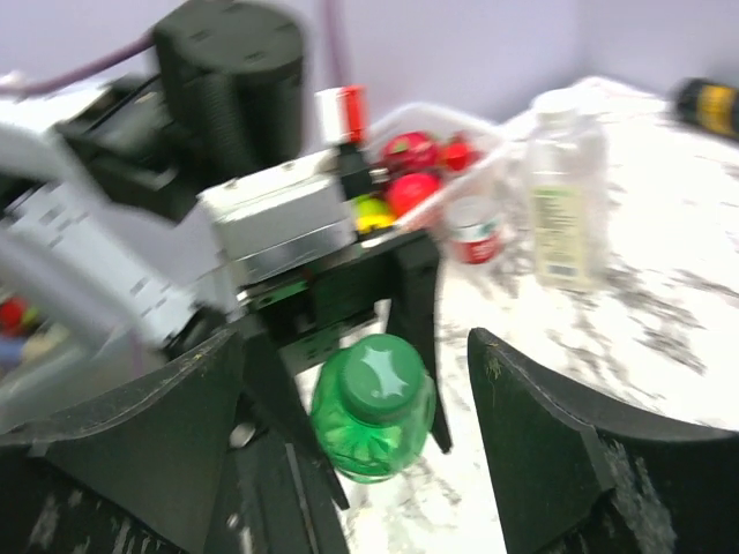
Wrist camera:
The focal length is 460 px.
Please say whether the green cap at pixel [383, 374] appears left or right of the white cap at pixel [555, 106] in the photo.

left

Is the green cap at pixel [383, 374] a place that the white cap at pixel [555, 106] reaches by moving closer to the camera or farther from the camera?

closer

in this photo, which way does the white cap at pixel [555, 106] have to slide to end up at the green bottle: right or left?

left

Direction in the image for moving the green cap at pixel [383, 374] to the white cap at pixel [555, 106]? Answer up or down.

up

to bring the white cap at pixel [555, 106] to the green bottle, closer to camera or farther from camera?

closer

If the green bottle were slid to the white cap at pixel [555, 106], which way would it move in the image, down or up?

up

